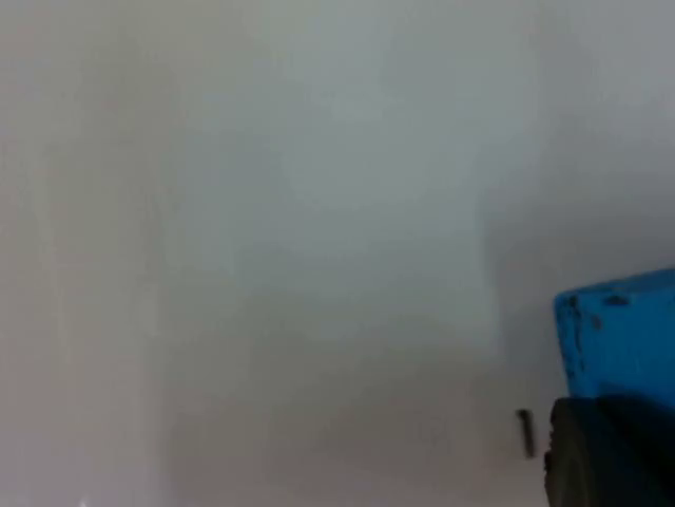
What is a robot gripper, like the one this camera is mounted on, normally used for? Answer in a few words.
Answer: Grasping and moving objects
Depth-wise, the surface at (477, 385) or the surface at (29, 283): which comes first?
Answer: surface at (29, 283)
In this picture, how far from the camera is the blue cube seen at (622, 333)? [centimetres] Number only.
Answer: 11.5
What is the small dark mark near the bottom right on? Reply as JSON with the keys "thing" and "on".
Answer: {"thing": "small dark mark", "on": "pale grey-white surface"}
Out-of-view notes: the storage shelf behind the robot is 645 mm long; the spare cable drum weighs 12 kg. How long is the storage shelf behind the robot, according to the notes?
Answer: The storage shelf behind the robot is 645 mm long.
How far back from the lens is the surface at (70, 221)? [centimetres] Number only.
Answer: 12.0
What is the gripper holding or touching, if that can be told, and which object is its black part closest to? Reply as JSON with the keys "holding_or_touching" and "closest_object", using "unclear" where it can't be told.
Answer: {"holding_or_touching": "unclear", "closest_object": "blue block-like object with chipped paint"}
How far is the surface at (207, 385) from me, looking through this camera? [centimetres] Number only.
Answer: 12.4
